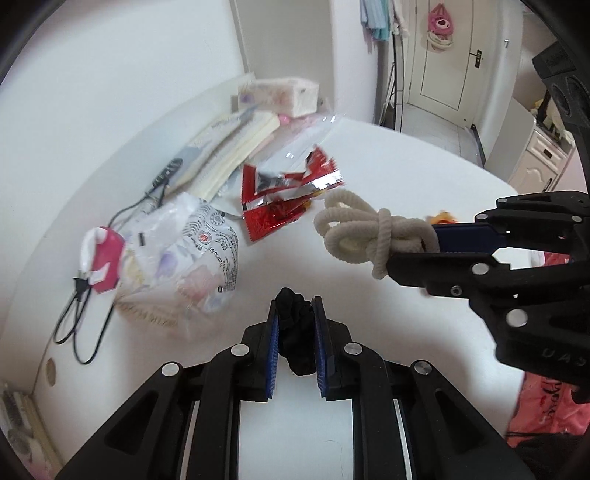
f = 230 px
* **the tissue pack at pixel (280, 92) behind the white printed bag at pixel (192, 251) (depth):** 0.136 m.
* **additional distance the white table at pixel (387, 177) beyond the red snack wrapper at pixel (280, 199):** 0.051 m.
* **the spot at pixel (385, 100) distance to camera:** 1.222 m.
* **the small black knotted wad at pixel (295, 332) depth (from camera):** 0.107 m.
